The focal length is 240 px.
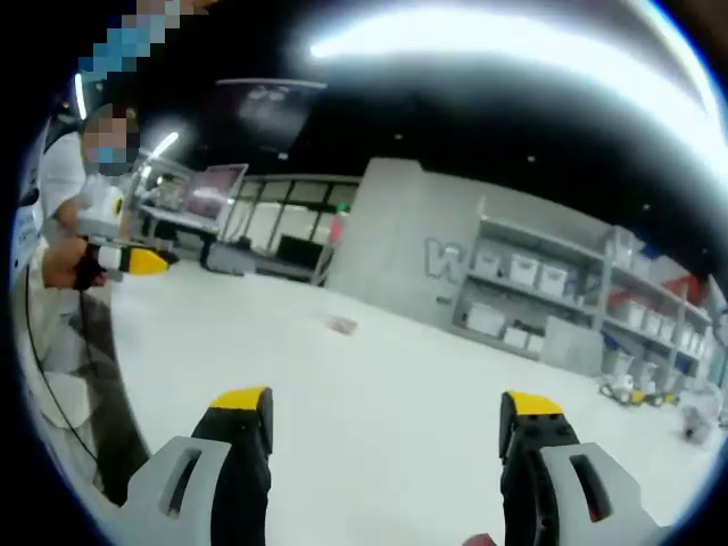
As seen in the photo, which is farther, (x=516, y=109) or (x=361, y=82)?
(x=361, y=82)

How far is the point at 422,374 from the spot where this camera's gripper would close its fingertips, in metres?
0.326

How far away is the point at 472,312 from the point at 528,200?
2.101 m

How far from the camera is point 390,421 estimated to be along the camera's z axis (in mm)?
228

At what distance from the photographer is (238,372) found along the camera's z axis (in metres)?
0.210

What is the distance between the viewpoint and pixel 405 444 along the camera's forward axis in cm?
19.0

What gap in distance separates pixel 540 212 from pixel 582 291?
141.8cm

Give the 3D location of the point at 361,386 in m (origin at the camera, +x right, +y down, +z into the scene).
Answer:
(-0.024, 0.138, 0.296)

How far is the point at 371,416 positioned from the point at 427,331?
815 millimetres

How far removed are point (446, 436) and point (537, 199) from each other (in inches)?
161.19

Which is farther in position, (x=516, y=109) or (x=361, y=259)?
(x=361, y=259)

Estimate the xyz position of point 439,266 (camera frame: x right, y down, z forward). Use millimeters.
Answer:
(913, -223, 3590)

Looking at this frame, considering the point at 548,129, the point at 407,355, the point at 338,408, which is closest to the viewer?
the point at 338,408

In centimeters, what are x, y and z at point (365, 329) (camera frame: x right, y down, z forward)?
(-3.8, 13.4, 66.6)

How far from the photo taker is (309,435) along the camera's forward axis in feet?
0.536

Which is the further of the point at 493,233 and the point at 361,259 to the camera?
the point at 361,259

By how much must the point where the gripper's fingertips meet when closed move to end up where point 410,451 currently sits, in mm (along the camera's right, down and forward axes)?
(17, 99, 52)

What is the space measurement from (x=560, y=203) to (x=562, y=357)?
10.295 ft

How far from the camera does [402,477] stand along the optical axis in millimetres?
141

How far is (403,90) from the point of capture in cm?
230.1

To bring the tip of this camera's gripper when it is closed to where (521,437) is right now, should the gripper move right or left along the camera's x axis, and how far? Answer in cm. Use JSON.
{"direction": "right", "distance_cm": 4.0}

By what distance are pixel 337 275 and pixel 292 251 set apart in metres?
0.985

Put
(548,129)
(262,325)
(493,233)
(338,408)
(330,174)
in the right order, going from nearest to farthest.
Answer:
(338,408), (262,325), (548,129), (493,233), (330,174)

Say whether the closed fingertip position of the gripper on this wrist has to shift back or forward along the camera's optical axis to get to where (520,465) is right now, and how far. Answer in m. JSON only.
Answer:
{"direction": "back", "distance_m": 0.076}

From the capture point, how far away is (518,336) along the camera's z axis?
8.427 ft

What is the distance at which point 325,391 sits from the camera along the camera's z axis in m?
0.249

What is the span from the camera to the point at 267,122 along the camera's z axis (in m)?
0.693
